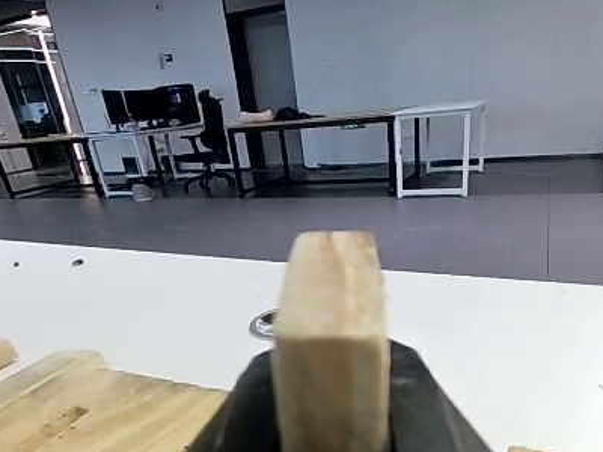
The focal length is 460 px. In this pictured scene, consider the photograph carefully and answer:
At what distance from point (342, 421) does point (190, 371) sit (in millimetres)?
274

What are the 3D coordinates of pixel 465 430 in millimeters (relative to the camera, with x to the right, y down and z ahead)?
(23, 28, 59)

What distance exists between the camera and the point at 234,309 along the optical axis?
1.295 ft

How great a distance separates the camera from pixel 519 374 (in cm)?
25.1

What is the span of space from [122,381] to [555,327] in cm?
27.6

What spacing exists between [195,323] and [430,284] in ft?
0.66

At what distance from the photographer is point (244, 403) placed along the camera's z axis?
68 mm

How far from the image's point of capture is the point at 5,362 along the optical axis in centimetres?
34.9

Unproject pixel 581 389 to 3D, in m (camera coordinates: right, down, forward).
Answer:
(0.157, 0.091, 0.233)

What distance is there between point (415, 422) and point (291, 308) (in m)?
0.02

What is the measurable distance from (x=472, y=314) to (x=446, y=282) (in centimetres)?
6.2

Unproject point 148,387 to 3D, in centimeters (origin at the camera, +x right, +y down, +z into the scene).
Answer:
(-8.2, 8.7, 24.6)

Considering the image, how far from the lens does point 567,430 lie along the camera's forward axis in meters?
0.21

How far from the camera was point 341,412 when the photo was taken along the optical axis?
0.189 ft

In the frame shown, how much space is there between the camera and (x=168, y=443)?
199 mm

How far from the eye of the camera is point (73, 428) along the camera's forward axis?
0.22m

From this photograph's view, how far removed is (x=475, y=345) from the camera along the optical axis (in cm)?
28.4

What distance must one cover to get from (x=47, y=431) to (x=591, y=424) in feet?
0.89
